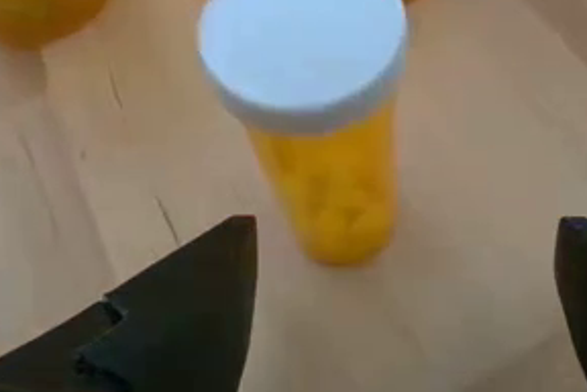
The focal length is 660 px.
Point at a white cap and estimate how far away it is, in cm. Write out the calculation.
Location: (304, 15)
Edges: (200, 40), (406, 40)
Size in pixels = 406 − 200 = 206 px
Real size ≈ 2.6 cm
Depth = focal length × real size / size in pixels = 660 × 2.6 / 206 = 8.3 cm
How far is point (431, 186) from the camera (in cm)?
13.7
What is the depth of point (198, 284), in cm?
7.8
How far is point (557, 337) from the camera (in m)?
0.121
